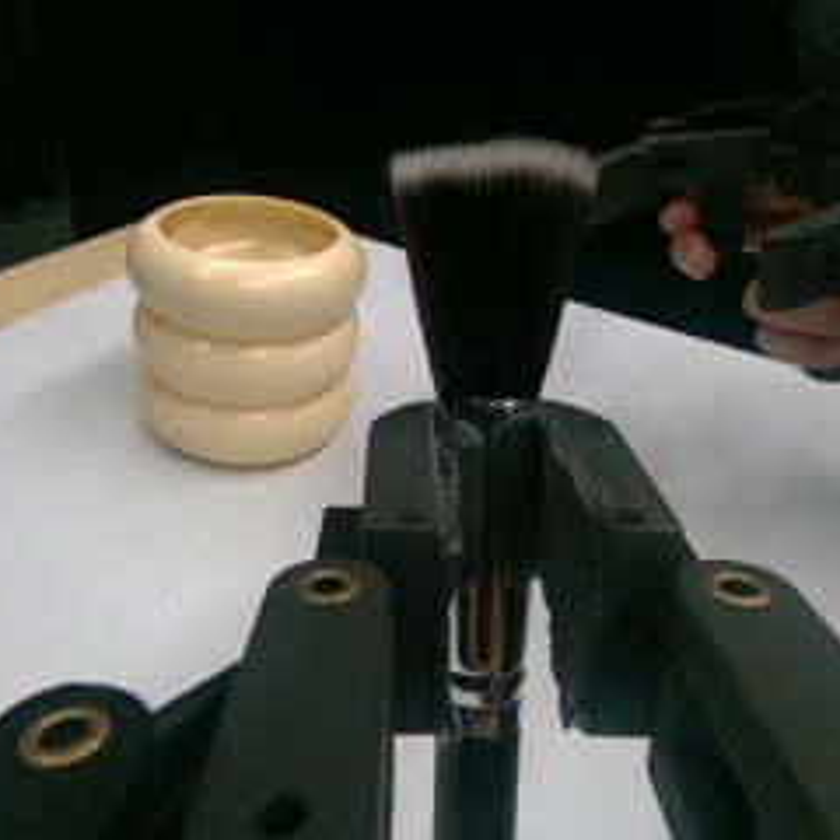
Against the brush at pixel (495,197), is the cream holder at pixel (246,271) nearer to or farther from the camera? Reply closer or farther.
Farther
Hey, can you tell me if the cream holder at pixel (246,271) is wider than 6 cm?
Yes
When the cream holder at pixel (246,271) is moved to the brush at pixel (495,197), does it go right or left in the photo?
Right
